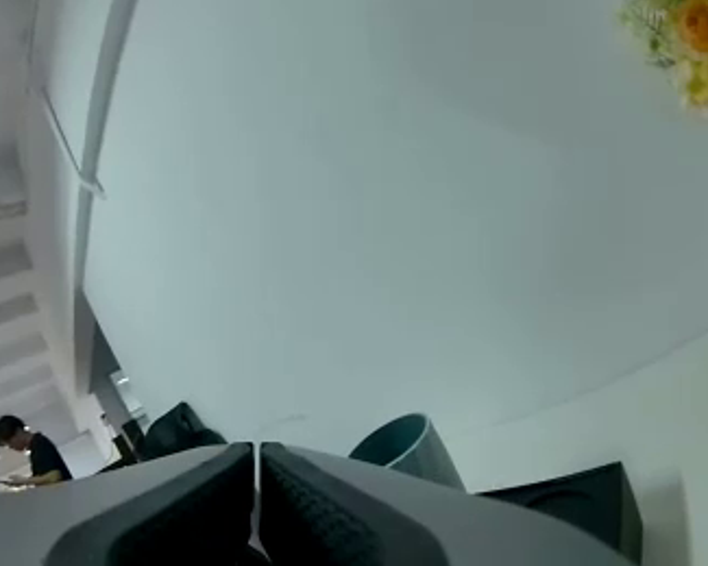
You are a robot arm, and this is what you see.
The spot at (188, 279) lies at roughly 88 centimetres from the camera.
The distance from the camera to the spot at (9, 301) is 284 centimetres.
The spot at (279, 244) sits 65 centimetres from the camera.
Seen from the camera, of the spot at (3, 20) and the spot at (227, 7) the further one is the spot at (3, 20).
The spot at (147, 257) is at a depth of 99 centimetres.
